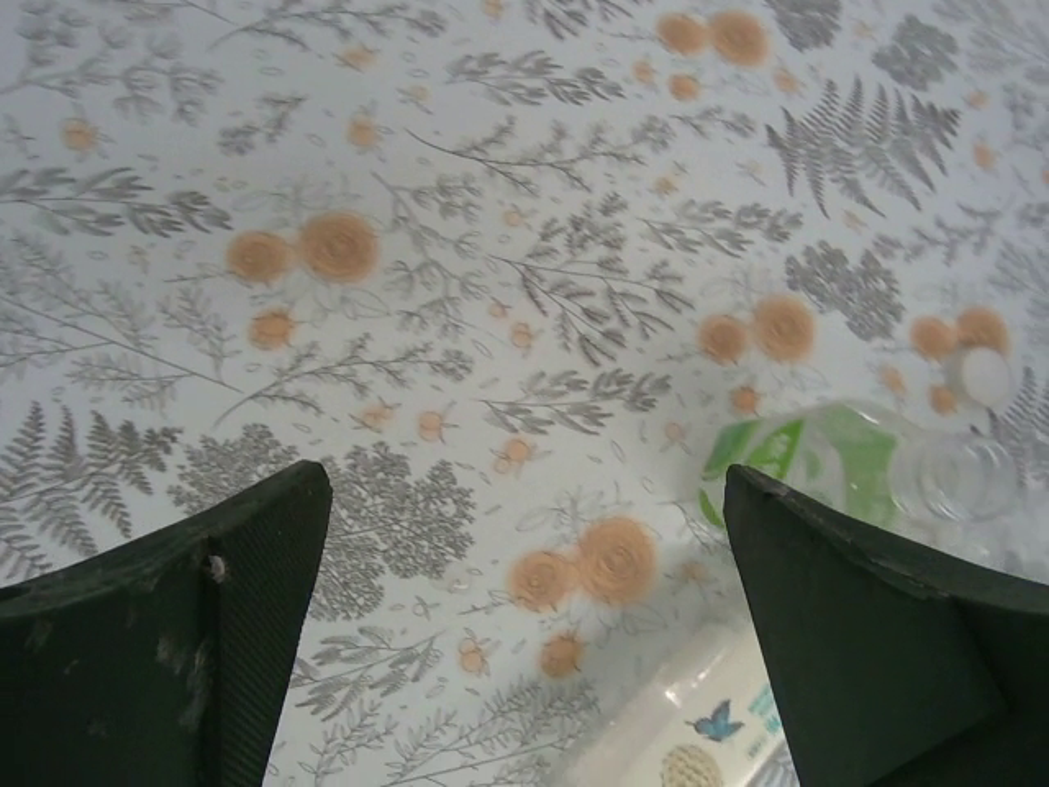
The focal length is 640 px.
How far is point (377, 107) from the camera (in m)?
0.36
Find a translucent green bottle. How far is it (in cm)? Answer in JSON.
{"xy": [808, 458], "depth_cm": 26.3}
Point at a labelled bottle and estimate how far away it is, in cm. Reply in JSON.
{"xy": [707, 735], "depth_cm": 27.4}
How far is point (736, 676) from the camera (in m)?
0.28
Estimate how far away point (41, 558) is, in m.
0.29
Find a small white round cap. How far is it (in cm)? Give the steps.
Pixel: (982, 374)
Edge pixels: (954, 361), (1010, 389)
Span in the image = sqrt((1010 - 954)^2 + (389 - 361)^2) = 63 px
Actual span: about 3.7 cm
Depth = focal length * actual span / span in the image = 640 * 3.7 / 63 = 37.6 cm
